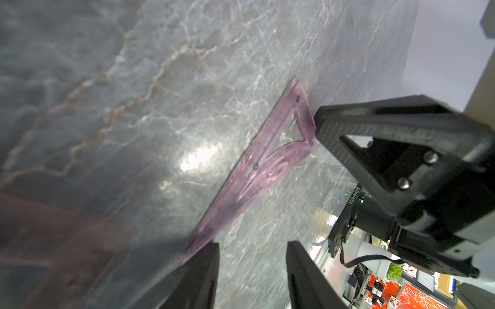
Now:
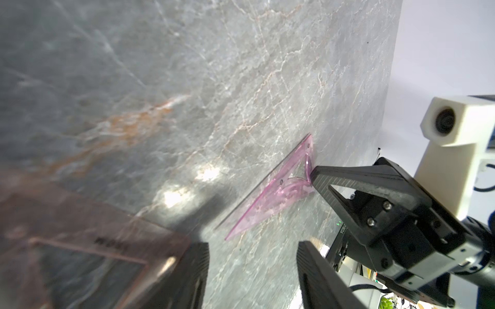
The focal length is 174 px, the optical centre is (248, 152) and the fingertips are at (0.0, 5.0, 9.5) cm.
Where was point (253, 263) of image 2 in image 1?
[235, 245]
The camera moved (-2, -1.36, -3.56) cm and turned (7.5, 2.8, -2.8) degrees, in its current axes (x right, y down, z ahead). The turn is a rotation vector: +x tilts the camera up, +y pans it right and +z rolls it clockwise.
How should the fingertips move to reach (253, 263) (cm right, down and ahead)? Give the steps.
Same point in image 1: (235, 245)
Lens distortion: small
With the camera's turn undone = (235, 245) rotated by (-7.5, -2.8, 2.8) degrees = (219, 276)
Disparity in x = 219 − 253 = -34 px
Pixels from centre = 219 − 248 = -29 px
Depth = (focal length × move right − pixels from centre × move ahead) ÷ disparity = (174 × (-2) − (-29) × (-3.56)) ÷ (-34) = (-348 − 103.24) ÷ (-34) = -451.24 ÷ (-34) = 13.3 cm
Right of the camera ≈ 0.3 cm
Down from the camera ≈ 8.0 cm
Offset = (right, down, depth) − fingertips = (0.3, 8.0, 13.3) − (0.0, 5.0, 9.5) = (0.3, 3.0, 3.8) cm
Between the fingers? no
